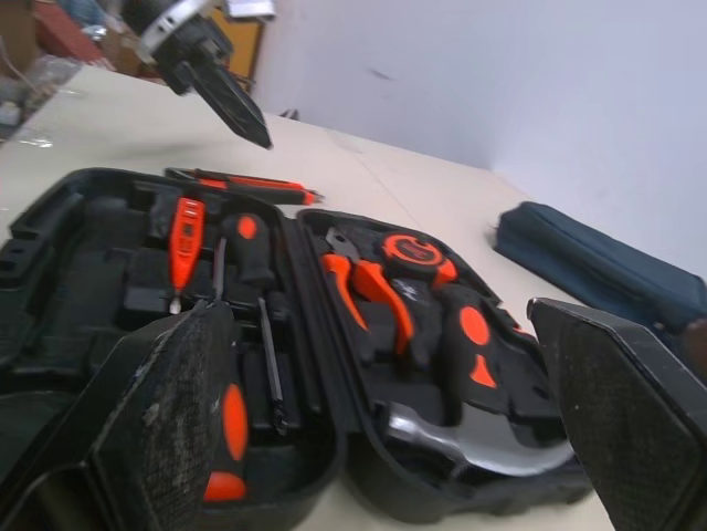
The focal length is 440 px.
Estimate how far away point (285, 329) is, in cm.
22.5
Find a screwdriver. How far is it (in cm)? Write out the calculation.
Location: (188, 227)
Opposite edges: (170, 254), (197, 258)
Apparent span = sqrt((197 - 170)**2 + (258 - 254)**2) = 27 px
True span ~ 1.5 cm
Depth = focal length * true span / apparent span = 440 * 1.5 / 27 = 24.4 cm
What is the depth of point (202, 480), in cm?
7.4
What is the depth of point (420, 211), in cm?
53.8
